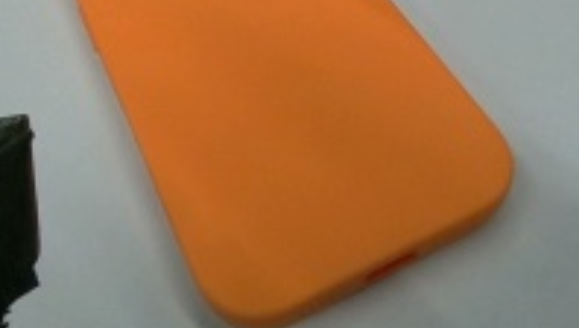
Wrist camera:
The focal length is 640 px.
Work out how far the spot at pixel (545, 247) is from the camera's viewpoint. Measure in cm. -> Estimated at 14.1 cm.
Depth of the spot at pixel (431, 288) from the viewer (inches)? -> Somewhere near 5.4 in.
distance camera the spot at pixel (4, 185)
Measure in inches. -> Roughly 3.0 in.
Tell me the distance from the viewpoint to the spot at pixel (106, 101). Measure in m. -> It's 0.166 m away.
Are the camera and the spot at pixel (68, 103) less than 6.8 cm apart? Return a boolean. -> False
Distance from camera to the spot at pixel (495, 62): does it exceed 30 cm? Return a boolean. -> False
